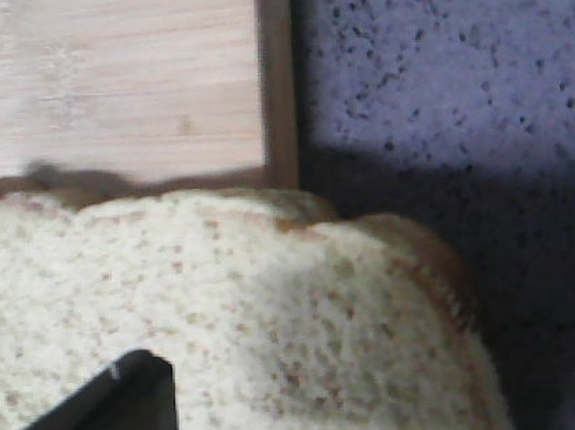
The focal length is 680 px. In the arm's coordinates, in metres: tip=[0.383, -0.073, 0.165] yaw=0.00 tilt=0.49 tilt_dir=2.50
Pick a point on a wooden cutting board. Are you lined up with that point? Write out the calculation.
Wooden cutting board: pixel (127, 76)
Spot straight below the gripper: (435, 357)
Gap right in the image: about -0.087 m
Gap up in the image: about 0.063 m
Image right, in the arm's axes = (cos(yaw), sin(yaw)) = (cos(0.00), sin(0.00)) = (1.000, 0.000)
Image up, in the arm's axes = (-sin(yaw), cos(yaw)) = (0.000, 1.000)
Move = gap right * image right + gap up * image up = -0.087 * (1.000, 0.000) + 0.063 * (0.000, 1.000) = (-0.087, 0.063) m
New position = tip + move = (0.383, -0.073) + (-0.087, 0.063) = (0.296, -0.010) m
Length of the move = sqrt((-0.087)^2 + 0.063^2) = 0.107 m
Lined up (within 0.02 m)? 0.107 >= 0.02, so no
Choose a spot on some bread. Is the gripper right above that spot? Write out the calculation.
Bread: pixel (345, 427)
Spot straight below the gripper: (435, 357)
Gap right in the image: about -0.021 m
Gap up in the image: about -0.018 m
Image right, in the arm's axes = (cos(yaw), sin(yaw)) = (cos(0.00), sin(0.00)) = (1.000, 0.000)
Image up, in the arm's axes = (-sin(yaw), cos(yaw)) = (0.000, 1.000)
Move = gap right * image right + gap up * image up = -0.021 * (1.000, 0.000) + (-0.018) * (0.000, 1.000) = (-0.021, -0.018) m
New position = tip + move = (0.383, -0.073) + (-0.021, -0.018) = (0.362, -0.091) m
Length of the move = sqrt((-0.021)^2 + (-0.018)^2) = 0.028 m
Lined up (within 0.02 m)? 0.028 >= 0.02, so no
